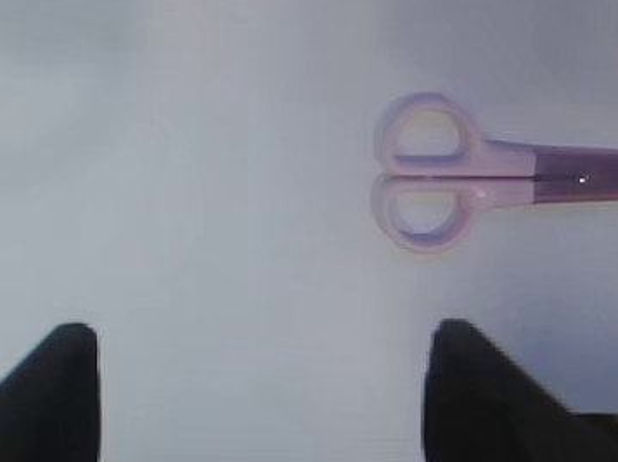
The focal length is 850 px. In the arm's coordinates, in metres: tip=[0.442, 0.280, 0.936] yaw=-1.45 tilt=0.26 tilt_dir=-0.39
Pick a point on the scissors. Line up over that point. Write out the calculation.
Scissors: pixel (487, 172)
Going straight down, the gripper lands at: (194, 190)
Gap right in the picture ~ 0.103 m
Gap up in the picture ~ 0.006 m
Picture right, in the arm's axes = (cos(yaw), sin(yaw)) = (cos(-1.45), sin(-1.45)) = (0.121, -0.993)
Picture up, in the arm's axes = (-sin(yaw), cos(yaw)) = (0.993, 0.121)
Move = gap right * picture right + gap up * picture up = 0.103 * (0.121, -0.993) + 0.006 * (0.993, 0.121) = (0.018, -0.102) m
Goal = tip + move = (0.442, 0.280) + (0.018, -0.102) = (0.460, 0.178) m
Distance to move = sqrt(0.018**2 + (-0.102)**2) = 0.104 m
Already lined up (within 0.02 m)? 0.104 >= 0.02, so no
